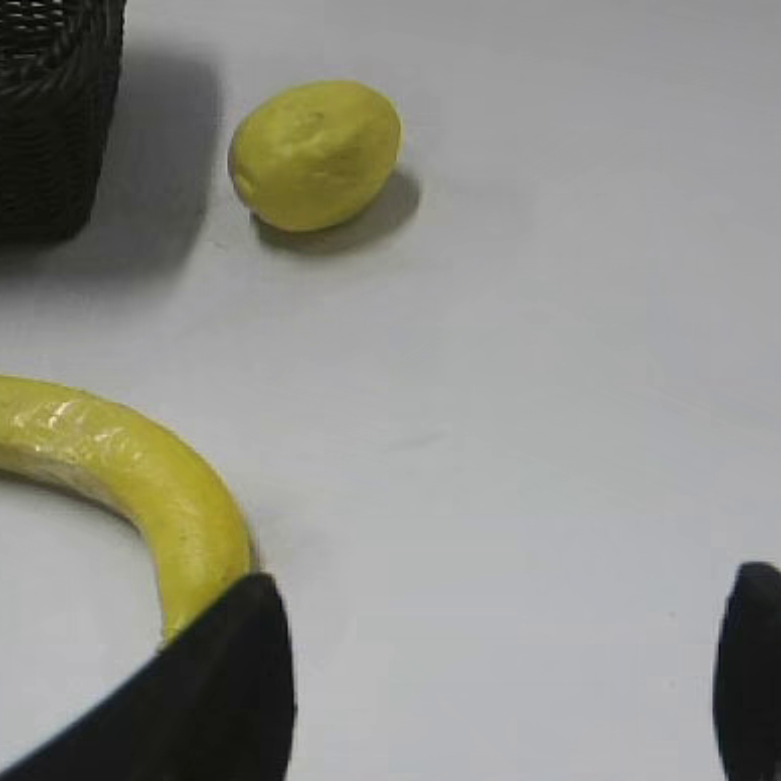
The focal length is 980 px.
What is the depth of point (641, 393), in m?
0.453
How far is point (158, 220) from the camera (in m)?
0.514
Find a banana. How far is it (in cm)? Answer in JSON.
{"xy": [93, 474], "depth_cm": 37.0}
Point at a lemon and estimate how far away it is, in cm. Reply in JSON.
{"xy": [317, 151], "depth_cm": 46.9}
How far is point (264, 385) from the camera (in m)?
0.449
